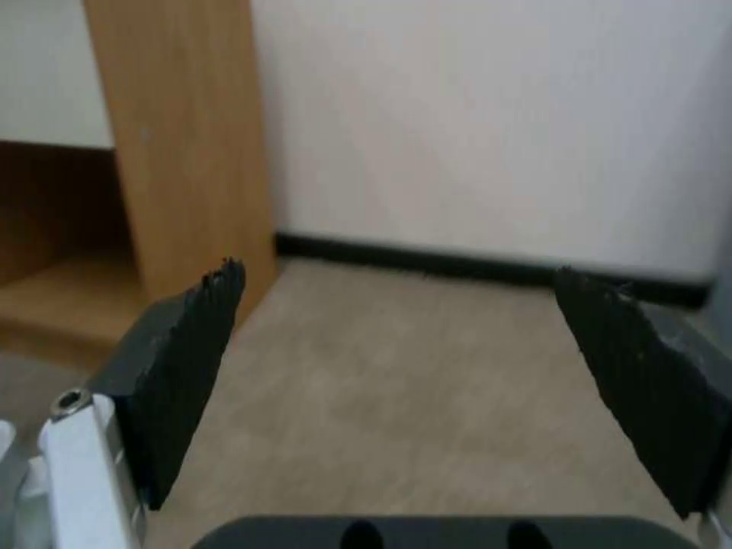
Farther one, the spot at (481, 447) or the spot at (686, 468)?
spot at (481, 447)
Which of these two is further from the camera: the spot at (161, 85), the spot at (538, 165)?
spot at (538, 165)
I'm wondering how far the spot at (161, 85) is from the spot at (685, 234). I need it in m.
0.875
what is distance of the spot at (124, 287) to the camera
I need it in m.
0.660
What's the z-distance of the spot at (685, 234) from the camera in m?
0.655
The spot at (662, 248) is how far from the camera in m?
0.673
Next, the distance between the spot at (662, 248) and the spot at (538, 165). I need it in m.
0.252
